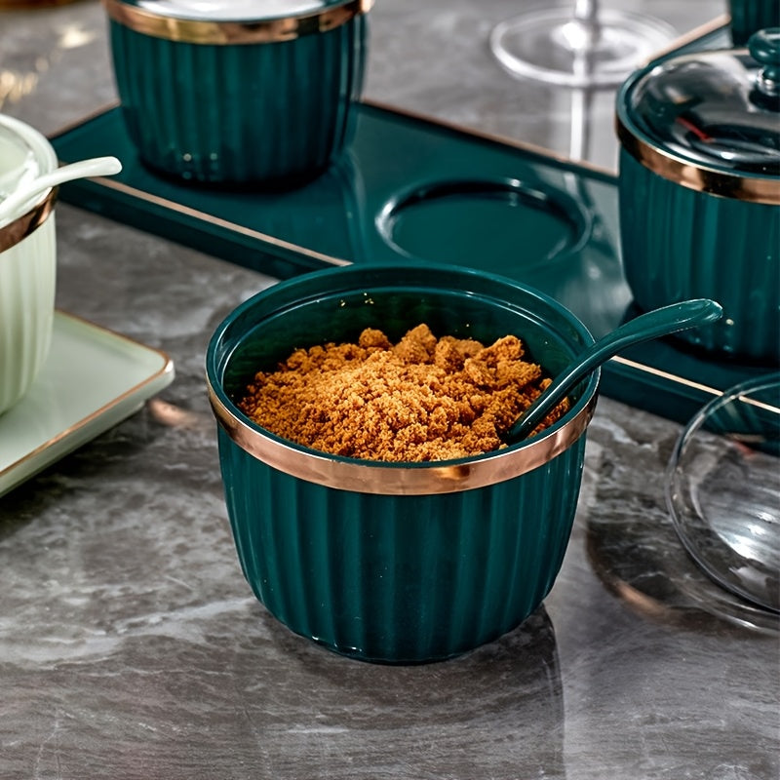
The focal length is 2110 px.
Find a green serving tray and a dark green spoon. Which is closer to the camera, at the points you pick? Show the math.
Green serving tray: at (422, 224), depth: about 72.9 cm
Dark green spoon: at (611, 349), depth: about 51.1 cm
Compare the depths: 51.1 < 72.9
Closer: dark green spoon
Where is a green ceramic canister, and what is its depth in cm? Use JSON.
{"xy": [388, 512], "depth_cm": 49.5}
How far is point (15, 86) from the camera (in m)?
0.858
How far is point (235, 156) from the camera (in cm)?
72.9
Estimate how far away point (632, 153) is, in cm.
62.4
